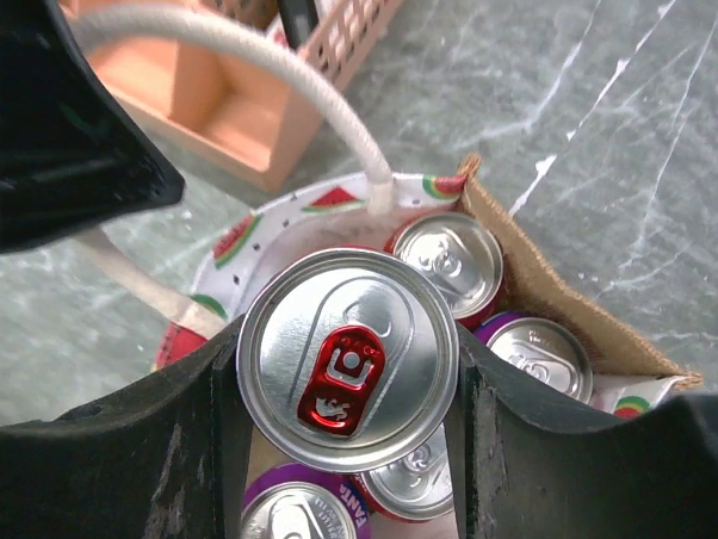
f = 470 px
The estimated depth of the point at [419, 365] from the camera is 0.119m.
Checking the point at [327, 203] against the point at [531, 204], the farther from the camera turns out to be the point at [531, 204].
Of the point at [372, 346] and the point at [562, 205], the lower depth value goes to the point at [372, 346].
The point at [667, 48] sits 0.394m from the camera.
